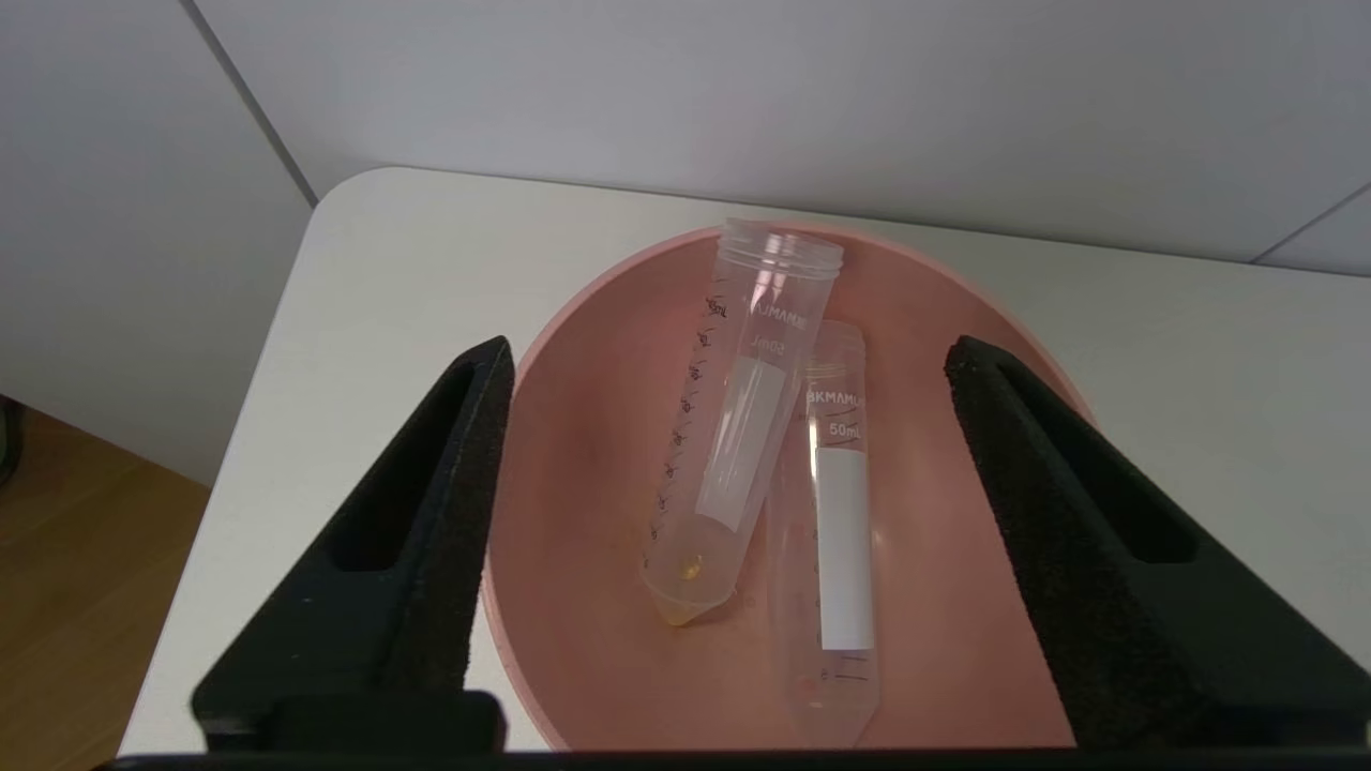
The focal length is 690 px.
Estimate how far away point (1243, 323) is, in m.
0.276
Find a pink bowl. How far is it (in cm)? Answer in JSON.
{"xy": [630, 683], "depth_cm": 17.9}
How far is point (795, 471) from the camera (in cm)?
19.1
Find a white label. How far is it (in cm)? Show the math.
Position in the image: (840, 464)
Edge pixels: (840, 449), (848, 649)
Size in the image = sqrt((848 - 840)^2 + (649 - 449)^2) = 200 px
Actual size: about 5.1 cm
Depth = focal length * actual size / size in the image = 690 * 5.1 / 200 = 17.6 cm
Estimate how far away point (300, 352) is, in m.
0.243
